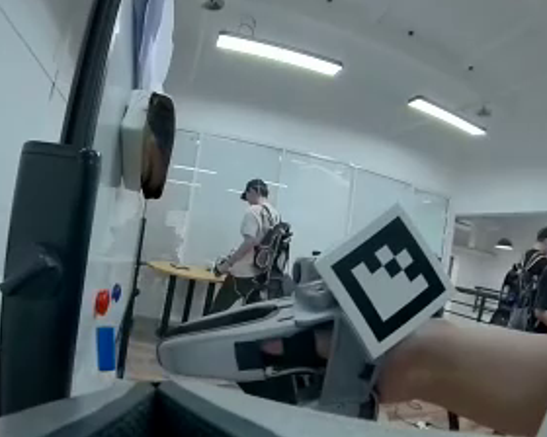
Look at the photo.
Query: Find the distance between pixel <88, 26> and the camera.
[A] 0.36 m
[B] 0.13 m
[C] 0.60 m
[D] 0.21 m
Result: B
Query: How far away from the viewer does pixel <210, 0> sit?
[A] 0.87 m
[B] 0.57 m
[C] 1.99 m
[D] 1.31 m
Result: C
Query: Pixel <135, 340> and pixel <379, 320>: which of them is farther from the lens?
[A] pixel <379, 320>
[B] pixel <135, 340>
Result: B
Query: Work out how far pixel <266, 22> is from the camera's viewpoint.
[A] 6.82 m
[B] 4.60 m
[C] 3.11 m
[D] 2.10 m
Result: C
